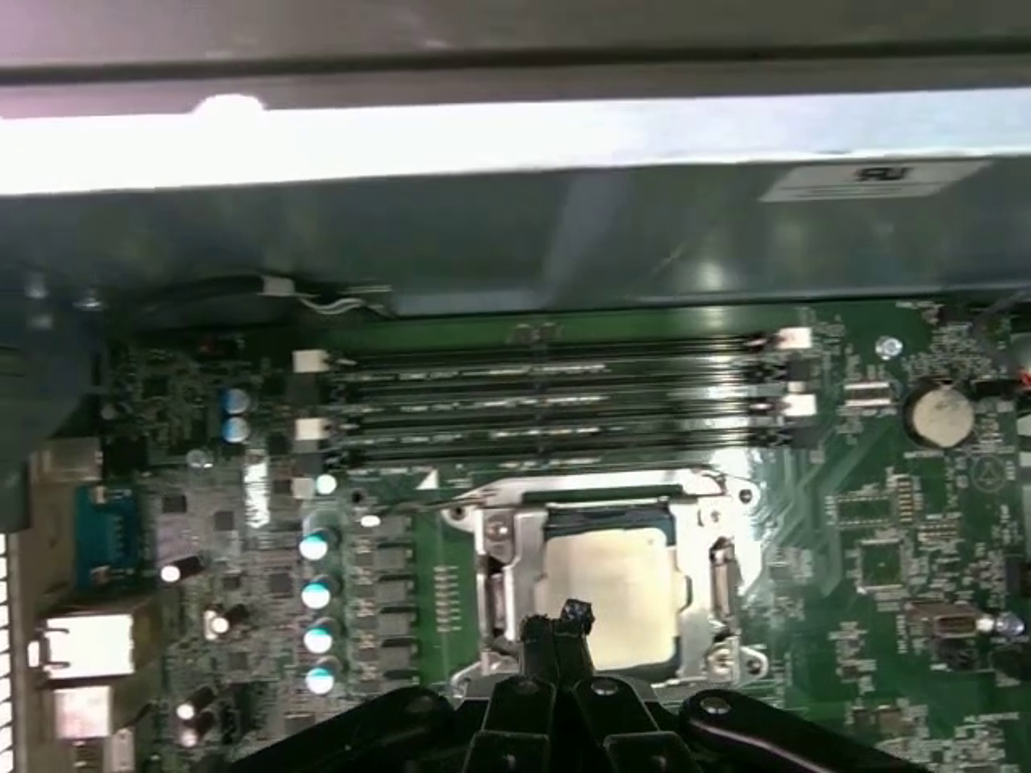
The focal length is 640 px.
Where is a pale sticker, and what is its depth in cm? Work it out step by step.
Pixel: (878, 177)
Edges: (775, 183), (968, 176)
Apparent size = sqrt((968 - 775)**2 + (183 - 176)**2) = 193 px
Actual size ~ 3.2 cm
Distance from the camera = focal length * actual size / apparent size = 640 * 3.2 / 193 = 10.6 cm
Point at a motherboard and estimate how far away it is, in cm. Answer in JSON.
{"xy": [334, 511], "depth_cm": 20.7}
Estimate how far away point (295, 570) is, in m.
0.206
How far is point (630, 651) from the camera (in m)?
0.201
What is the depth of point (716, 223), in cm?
12.3
